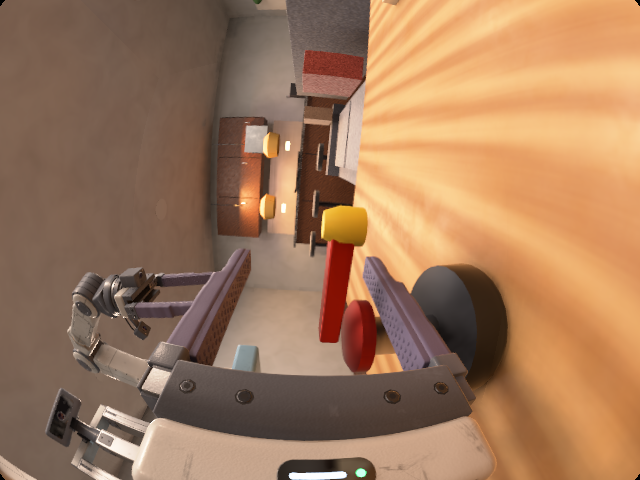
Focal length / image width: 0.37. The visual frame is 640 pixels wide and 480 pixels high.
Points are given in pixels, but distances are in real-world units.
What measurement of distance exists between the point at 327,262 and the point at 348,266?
0.038 ft

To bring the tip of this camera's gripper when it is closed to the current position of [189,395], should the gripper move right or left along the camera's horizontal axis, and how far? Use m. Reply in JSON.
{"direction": "left", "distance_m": 0.023}

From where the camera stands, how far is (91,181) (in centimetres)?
131.3

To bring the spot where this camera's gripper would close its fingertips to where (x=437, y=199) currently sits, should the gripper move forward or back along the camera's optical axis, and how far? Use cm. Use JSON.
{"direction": "forward", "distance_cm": 3.7}

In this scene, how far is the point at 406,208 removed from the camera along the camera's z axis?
0.901ft

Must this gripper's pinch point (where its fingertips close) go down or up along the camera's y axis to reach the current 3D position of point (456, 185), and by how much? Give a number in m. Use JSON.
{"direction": "up", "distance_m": 0.062}

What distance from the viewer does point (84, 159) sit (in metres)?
1.18

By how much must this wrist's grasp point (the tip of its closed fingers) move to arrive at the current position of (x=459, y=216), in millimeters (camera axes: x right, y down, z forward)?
(121, -36, 2)

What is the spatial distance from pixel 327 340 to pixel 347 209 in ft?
0.26

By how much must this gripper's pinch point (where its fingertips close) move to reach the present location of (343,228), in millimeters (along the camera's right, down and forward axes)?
(19, -22, -58)

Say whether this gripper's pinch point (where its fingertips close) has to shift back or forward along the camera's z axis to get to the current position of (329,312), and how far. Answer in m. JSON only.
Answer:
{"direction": "back", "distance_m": 0.040}

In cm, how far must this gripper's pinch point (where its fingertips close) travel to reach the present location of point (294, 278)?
495.3

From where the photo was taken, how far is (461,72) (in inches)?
5.73

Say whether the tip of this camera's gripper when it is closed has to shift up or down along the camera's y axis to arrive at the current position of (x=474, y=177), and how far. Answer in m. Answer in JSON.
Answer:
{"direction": "up", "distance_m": 0.064}

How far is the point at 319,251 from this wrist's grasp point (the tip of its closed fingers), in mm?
4691

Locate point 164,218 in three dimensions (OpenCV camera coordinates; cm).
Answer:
(-206.0, -28.5, 269.5)

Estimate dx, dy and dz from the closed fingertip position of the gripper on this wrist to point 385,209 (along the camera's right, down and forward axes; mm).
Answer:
(107, -63, 182)

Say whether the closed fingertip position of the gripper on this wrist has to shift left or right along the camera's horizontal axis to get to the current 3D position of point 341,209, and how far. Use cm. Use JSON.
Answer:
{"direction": "right", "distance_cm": 1.9}

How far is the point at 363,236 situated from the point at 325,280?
0.03 m

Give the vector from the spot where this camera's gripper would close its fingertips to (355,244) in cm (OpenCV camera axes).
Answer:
(2.6, -1.5, -5.2)
